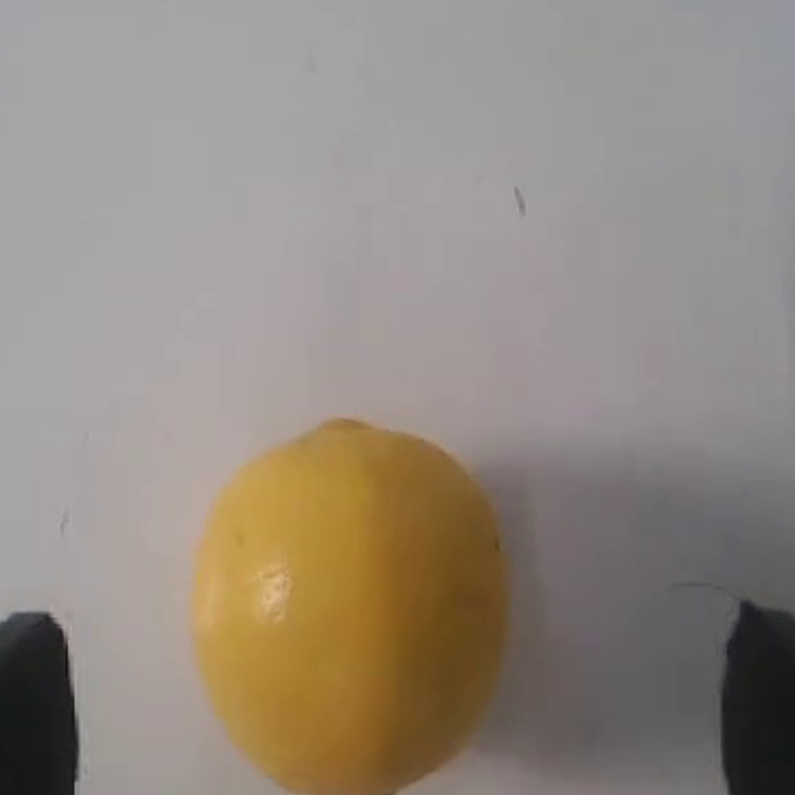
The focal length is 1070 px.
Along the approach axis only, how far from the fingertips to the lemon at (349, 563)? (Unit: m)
0.055 metres
